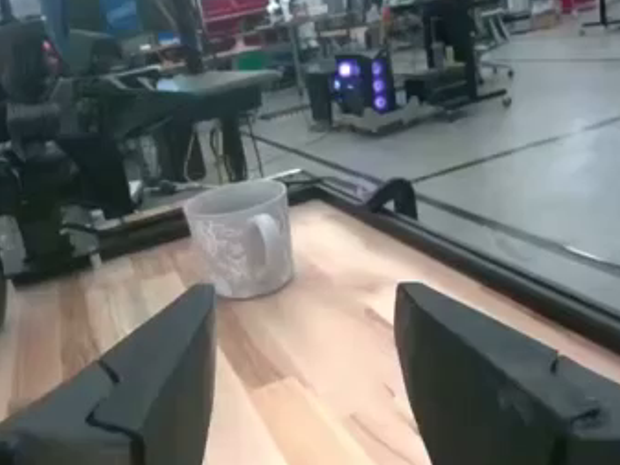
In this image, is the mug located at <236, 215> less than 66 centimetres from the tips of the fingers?
A. No
B. Yes
-> B.
